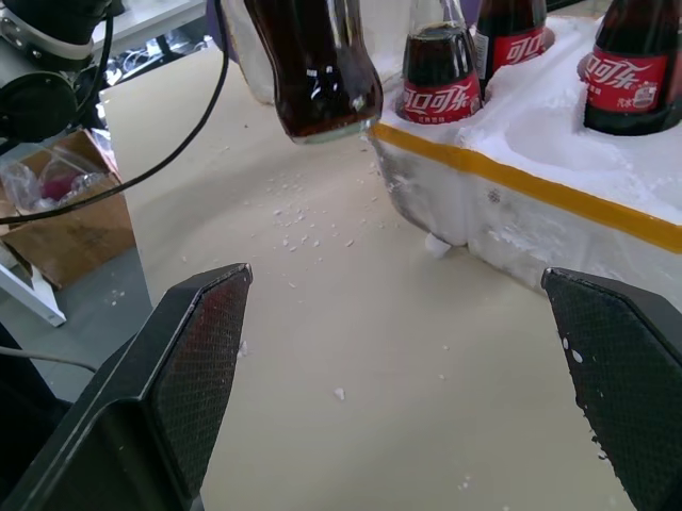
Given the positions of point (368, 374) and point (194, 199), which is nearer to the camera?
point (368, 374)

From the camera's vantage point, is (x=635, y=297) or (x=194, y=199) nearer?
(x=635, y=297)

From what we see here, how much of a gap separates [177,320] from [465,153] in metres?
0.206

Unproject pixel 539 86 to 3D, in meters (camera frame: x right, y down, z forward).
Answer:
(0.129, -0.107, 0.264)

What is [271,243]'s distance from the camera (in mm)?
379

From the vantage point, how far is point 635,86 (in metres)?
0.234

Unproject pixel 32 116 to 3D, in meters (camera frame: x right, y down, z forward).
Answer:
(-0.245, -0.111, 0.334)

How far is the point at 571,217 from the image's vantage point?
208mm

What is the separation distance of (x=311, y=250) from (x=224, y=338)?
0.280m

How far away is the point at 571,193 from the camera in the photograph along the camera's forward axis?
0.651ft

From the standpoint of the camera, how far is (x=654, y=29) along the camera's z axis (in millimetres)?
216

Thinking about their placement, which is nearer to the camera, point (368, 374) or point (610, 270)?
point (610, 270)

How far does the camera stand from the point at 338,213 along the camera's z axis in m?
0.386

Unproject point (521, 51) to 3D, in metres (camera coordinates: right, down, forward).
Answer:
(0.129, -0.141, 0.289)

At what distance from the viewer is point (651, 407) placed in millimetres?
64

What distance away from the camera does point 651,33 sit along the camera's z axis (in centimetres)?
21.7

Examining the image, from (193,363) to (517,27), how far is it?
12.23 inches

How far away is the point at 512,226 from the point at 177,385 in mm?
224

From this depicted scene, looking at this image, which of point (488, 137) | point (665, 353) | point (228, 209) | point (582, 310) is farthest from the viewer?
point (228, 209)

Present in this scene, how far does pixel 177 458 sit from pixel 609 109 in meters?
0.291

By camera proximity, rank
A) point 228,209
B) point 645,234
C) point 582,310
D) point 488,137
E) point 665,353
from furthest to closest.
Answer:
1. point 228,209
2. point 488,137
3. point 645,234
4. point 582,310
5. point 665,353

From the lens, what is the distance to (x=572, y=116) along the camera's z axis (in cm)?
25.5

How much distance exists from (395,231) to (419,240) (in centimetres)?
2.3
